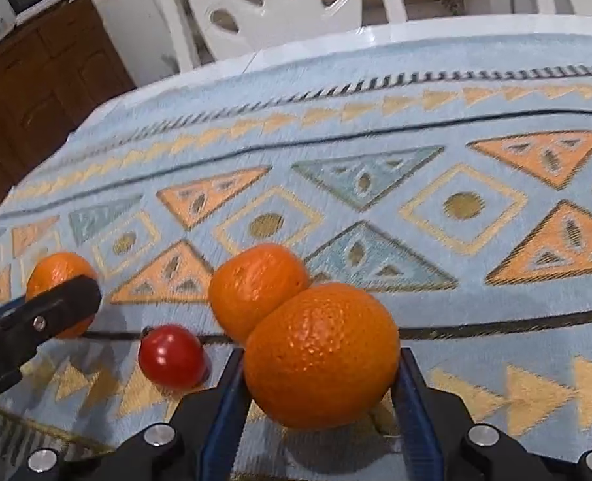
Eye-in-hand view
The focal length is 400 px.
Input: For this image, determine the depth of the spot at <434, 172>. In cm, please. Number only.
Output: 20
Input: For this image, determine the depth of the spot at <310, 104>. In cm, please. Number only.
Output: 28
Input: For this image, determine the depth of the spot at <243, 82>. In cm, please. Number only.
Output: 38
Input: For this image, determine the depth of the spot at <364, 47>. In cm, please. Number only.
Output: 37
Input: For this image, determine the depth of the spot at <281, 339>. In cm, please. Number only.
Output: 10
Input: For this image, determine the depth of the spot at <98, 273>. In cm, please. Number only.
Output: 23
